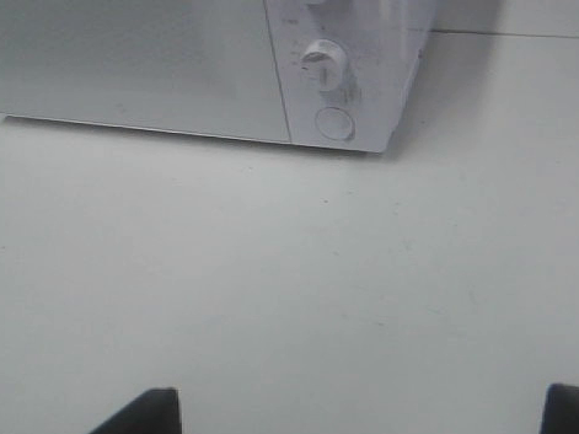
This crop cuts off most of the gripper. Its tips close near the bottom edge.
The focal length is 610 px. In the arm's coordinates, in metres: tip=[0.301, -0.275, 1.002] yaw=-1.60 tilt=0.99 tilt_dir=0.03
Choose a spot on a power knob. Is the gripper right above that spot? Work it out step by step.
Power knob: pixel (325, 60)
Spot straight below the gripper: below the image
Error right in the image ≈ -0.035 m
Error up in the image ≈ 0.372 m
Image right, in the arm's axes = (cos(yaw), sin(yaw)) = (cos(-1.60), sin(-1.60)) = (-0.029, -1.000)
Image up, in the arm's axes = (-sin(yaw), cos(yaw)) = (1.000, -0.029)
Move = error right × image right + error up × image up = -0.035 × (-0.029, -1.000) + 0.372 × (1.000, -0.029) = (0.373, 0.024) m
Target = tip + move = (0.301, -0.275) + (0.373, 0.024) = (0.674, -0.251) m
Length of the move = √(0.373² + 0.024²) = 0.374 m
Lined up (within 0.02 m)? 0.374 ≥ 0.02, so no
